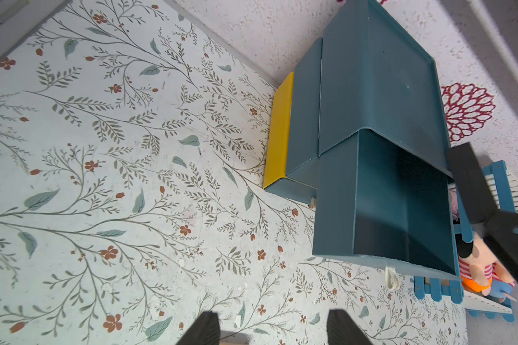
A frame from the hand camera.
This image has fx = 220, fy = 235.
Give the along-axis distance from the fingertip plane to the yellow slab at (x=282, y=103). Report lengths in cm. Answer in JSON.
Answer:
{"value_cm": 37.5}
